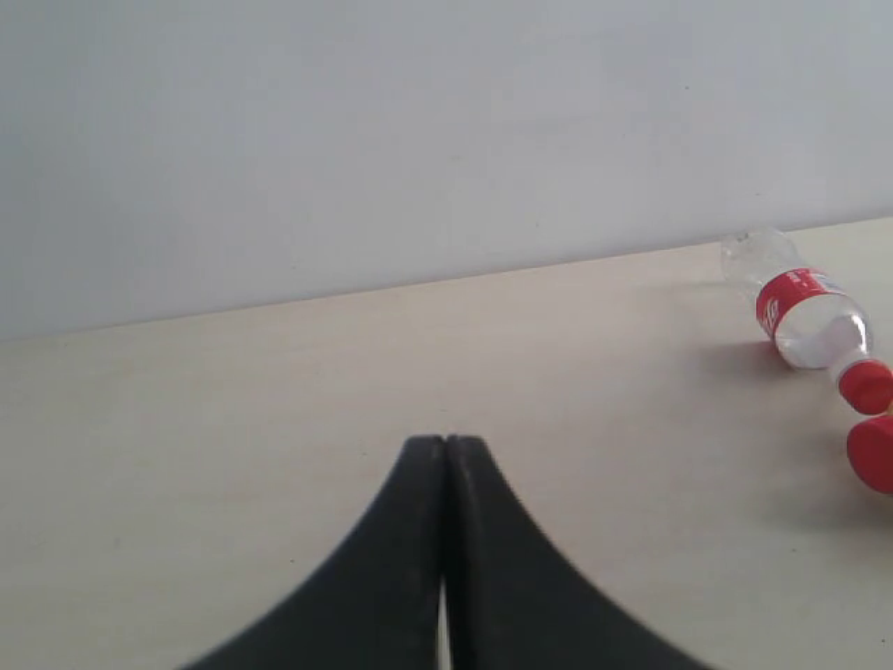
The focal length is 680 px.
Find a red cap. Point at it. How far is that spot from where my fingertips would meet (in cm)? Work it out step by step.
Where the fingertips would meet: pixel (453, 487), depth ~ 12.0 cm
Red cap: pixel (867, 383), depth ~ 40.0 cm
Forward = object depth - fingertip depth = 40.0 - 12.0 = 28.0 cm
Right of the fingertips ~ 24.2 cm
Down from the fingertips ~ 1.4 cm
Straight-line distance = sqrt(forward**2 + right**2 + down**2) = sqrt(28.0**2 + 24.2**2 + 1.4**2) = 37.0 cm
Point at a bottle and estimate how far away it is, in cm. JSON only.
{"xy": [816, 327], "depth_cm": 47.8}
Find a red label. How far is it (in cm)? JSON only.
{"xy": [791, 286], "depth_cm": 50.6}
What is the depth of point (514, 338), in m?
0.59
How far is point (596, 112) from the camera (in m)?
0.66
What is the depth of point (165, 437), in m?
0.50
